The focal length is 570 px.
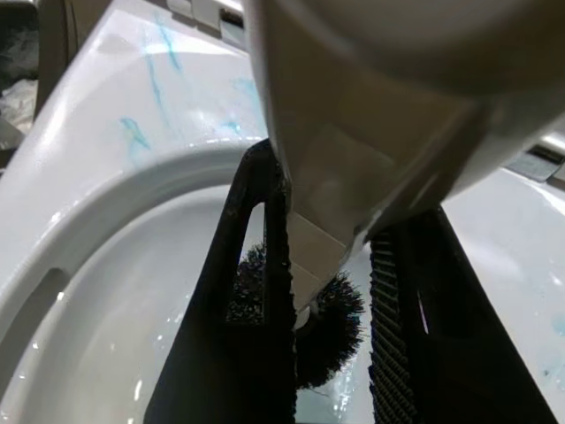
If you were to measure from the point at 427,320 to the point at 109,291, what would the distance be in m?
0.401

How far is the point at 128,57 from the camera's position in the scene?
39.4 centimetres

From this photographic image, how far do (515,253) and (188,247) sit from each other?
25.1 centimetres

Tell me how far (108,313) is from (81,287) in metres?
0.039

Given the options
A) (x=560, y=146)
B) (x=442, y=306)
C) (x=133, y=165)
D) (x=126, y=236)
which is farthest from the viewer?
(x=126, y=236)

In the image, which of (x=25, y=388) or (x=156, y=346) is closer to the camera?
(x=25, y=388)

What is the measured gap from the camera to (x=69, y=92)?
0.387 meters

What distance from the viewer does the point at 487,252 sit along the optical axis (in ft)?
1.170

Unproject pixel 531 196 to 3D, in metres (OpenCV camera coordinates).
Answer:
(0.159, -0.011, 0.365)

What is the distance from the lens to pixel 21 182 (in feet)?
1.206

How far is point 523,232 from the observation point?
1.179ft

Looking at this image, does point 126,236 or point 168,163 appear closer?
point 168,163

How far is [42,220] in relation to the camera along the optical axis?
1.184 ft

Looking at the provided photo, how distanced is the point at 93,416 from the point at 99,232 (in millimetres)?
151

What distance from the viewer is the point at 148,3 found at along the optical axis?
15.95 inches

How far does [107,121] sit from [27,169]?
61 millimetres

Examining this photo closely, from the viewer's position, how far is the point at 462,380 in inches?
2.99

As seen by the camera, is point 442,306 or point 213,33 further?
point 213,33

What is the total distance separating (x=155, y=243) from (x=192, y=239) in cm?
3.1

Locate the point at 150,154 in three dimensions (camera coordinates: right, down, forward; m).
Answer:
(-0.088, -0.039, 0.375)

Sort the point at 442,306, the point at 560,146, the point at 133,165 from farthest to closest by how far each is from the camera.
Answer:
1. the point at 133,165
2. the point at 560,146
3. the point at 442,306

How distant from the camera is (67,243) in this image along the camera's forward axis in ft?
1.240

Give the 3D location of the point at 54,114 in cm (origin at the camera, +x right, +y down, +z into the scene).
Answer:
(-15.7, -6.7, 38.3)
